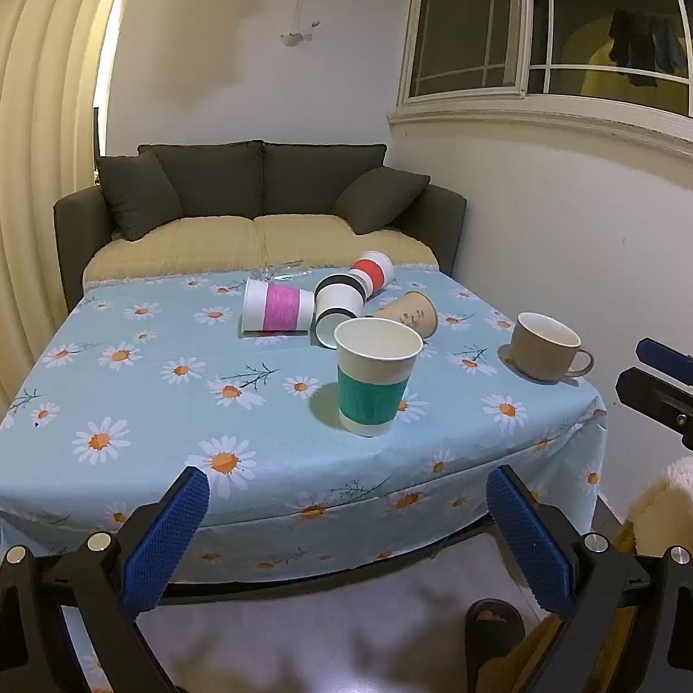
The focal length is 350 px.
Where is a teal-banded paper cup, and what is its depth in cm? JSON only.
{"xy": [377, 350], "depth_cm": 28.4}
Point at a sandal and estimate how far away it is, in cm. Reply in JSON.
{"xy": [493, 625], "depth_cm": 46.2}
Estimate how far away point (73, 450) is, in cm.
24.5
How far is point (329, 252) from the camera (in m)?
1.009
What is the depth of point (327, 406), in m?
0.350
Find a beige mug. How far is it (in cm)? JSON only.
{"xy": [546, 345], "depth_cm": 39.8}
